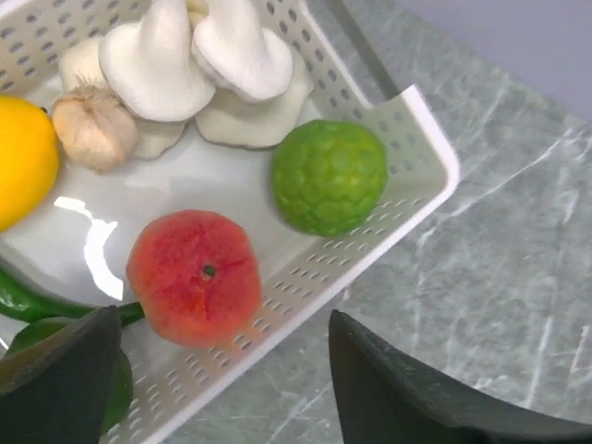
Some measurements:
Please work out how wide the red-orange fruit is. Measure in mm. -> Maybe 68 mm.
I need the width of the green fruit at [328, 178]. Measure in mm. -> Just about 70 mm.
Give the pixel coordinates of a white basket. -> [426, 164]
